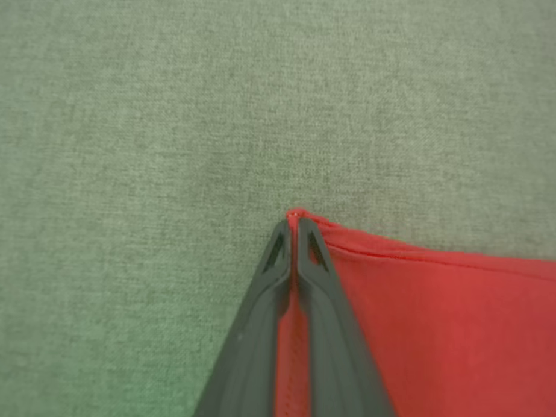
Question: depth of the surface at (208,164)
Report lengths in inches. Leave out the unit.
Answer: 4

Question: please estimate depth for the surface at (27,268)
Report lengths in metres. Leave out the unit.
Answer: 0.09

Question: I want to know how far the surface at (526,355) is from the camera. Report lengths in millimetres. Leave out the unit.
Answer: 87

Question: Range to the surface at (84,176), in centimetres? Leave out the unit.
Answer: 10

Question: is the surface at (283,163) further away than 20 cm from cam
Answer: Nope

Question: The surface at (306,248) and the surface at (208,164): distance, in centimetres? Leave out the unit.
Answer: 4

